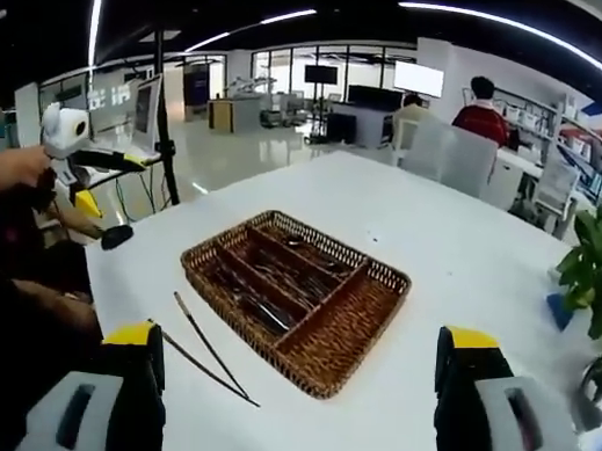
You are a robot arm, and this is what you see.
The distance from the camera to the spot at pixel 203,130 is 514 centimetres.
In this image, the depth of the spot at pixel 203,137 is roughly 462 centimetres.
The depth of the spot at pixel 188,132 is 497 centimetres.
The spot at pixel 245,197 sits 73 centimetres from the camera.
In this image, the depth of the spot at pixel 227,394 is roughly 26 centimetres.
